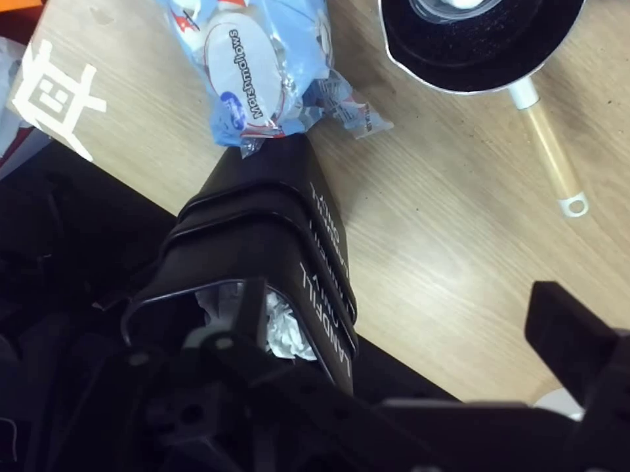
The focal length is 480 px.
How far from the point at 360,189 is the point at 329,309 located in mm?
224

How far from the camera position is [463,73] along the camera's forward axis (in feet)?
1.467

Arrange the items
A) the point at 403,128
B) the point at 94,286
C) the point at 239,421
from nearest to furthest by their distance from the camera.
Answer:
1. the point at 239,421
2. the point at 403,128
3. the point at 94,286

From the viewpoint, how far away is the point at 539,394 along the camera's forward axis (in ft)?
2.398

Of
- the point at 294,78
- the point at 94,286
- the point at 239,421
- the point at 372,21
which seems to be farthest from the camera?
the point at 94,286

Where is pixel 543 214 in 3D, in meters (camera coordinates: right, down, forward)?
(0.268, -0.026, 0.568)

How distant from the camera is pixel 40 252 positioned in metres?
1.495

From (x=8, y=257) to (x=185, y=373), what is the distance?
1.671m

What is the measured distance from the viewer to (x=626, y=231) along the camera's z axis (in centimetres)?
57.2

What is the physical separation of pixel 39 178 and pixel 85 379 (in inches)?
23.72

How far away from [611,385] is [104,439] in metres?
0.095

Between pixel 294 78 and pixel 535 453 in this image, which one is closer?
pixel 535 453

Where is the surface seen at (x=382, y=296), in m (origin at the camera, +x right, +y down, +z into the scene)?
(0.092, 0.082, 0.651)

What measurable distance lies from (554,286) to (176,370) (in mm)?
115

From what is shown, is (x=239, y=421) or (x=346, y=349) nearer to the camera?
(x=239, y=421)

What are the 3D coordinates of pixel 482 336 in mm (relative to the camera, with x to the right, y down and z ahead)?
(235, 141, 677)

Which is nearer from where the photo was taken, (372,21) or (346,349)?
(346,349)

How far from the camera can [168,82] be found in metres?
0.515

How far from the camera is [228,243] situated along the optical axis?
325mm

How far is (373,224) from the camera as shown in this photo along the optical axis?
1.939 ft

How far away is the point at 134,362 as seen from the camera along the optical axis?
104 millimetres

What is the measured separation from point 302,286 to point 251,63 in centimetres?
21.2

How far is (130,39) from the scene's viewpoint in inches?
19.43
